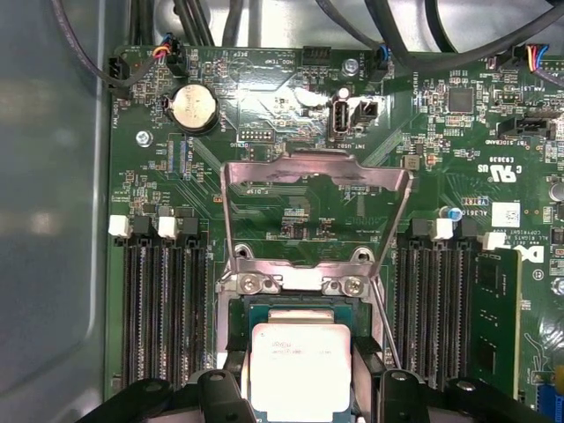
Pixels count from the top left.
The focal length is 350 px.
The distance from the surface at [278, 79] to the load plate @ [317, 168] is 4.6 cm.
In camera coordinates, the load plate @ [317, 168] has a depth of 16.2 cm.
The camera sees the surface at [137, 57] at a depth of 16.3 cm.
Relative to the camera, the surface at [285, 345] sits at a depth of 14.7 cm.
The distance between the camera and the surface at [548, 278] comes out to 16.2 cm.
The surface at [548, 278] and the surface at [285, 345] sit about 12.7 cm from each other.
